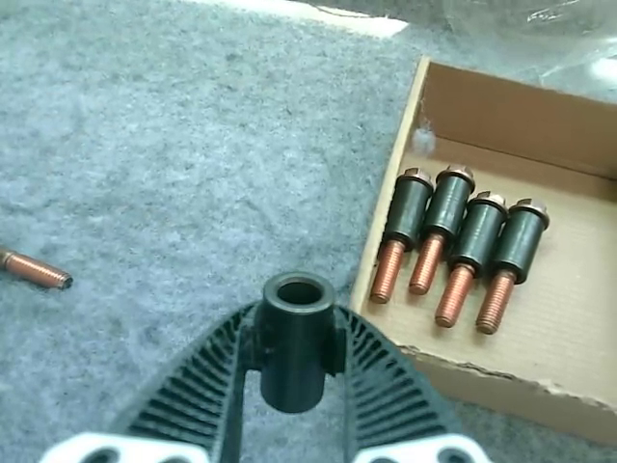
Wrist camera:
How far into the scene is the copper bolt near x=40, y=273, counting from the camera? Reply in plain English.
It's about 7.7 inches away.

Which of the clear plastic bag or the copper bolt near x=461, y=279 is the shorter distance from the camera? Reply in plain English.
The copper bolt is in front.

